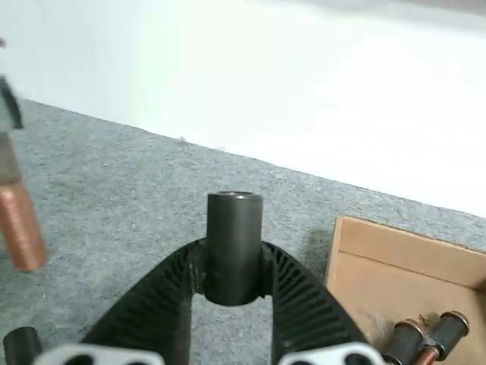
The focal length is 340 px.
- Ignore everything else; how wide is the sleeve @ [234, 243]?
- 2.0 centimeters
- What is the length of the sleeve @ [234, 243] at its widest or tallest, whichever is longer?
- 3.8 centimeters
